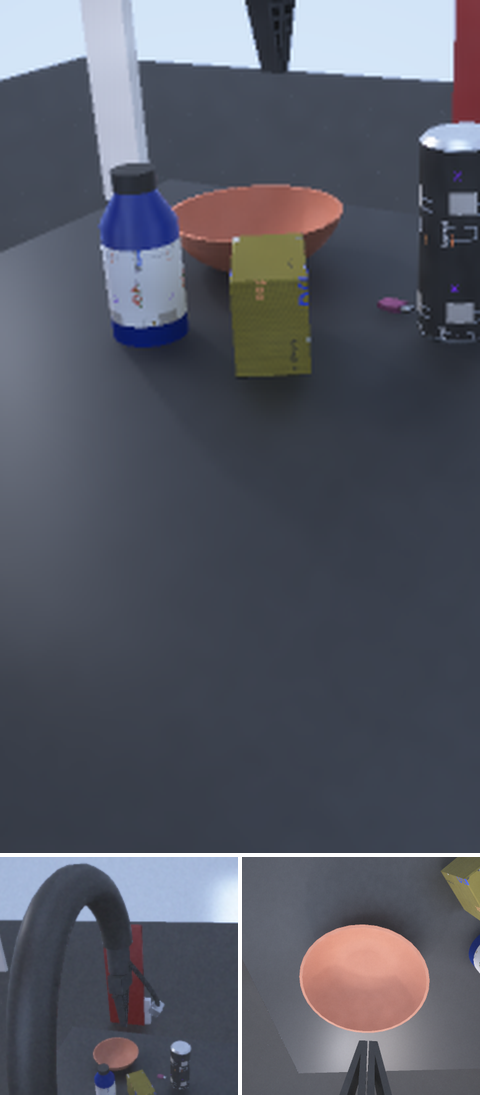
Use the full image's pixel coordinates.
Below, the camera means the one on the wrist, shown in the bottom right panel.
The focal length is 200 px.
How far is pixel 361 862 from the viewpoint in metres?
0.194

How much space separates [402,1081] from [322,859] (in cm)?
207.9

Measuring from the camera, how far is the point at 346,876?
0.202m

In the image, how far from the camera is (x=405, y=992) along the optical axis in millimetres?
248

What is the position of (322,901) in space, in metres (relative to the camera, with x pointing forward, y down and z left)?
(0.216, -0.079, 0.040)

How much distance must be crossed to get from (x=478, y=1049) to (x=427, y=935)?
21.8cm

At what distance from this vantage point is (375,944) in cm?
23.2

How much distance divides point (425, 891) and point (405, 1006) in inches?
5.19

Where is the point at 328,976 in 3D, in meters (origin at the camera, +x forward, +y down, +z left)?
(0.253, 0.000, 0.040)

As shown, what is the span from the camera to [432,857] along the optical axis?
187mm

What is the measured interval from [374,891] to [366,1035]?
8.42 inches

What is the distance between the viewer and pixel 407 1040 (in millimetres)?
318

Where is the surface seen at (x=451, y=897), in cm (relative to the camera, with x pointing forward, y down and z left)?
(20.3, -8.1, -9.2)

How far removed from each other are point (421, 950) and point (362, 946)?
0.228ft

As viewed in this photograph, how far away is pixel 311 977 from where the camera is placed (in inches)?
9.26

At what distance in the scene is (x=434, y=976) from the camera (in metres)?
0.254

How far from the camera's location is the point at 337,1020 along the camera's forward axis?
25.7 centimetres
